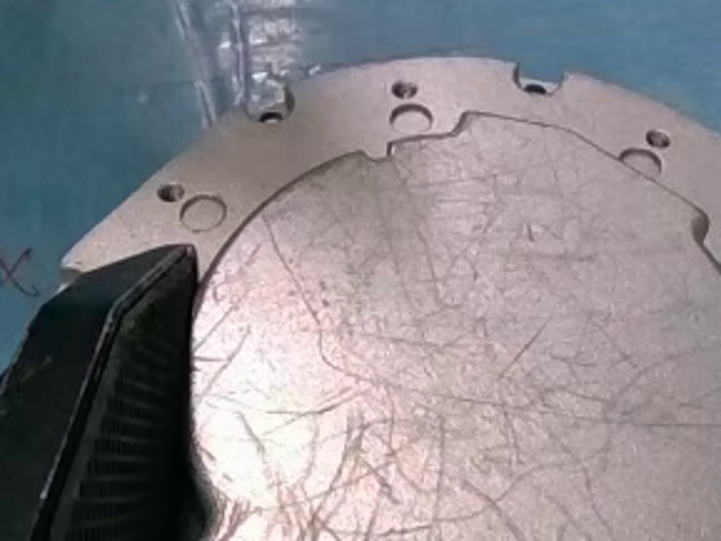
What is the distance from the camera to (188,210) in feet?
0.352

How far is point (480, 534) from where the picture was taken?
3.23 inches

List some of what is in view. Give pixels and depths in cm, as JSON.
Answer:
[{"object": "lid", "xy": [477, 380], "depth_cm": 9.0}]

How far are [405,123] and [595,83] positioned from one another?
24 millimetres

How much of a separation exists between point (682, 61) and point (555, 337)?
9.0 cm

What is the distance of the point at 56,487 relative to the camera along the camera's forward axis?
66 mm

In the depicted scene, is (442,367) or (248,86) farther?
(248,86)

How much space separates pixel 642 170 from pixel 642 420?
3.4 cm

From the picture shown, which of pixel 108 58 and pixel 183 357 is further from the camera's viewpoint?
pixel 108 58

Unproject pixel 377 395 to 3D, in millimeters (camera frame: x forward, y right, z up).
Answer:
(90, 2, -11)

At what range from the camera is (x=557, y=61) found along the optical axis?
165 mm

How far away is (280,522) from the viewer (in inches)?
3.27

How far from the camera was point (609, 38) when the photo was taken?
0.168 meters

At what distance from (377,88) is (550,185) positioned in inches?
0.98

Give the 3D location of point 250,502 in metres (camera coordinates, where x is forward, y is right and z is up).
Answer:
(0.084, -0.009, -0.019)

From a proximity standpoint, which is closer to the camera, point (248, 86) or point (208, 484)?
point (208, 484)

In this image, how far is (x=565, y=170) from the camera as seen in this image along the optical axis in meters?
0.106

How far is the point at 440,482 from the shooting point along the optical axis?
8.5 cm
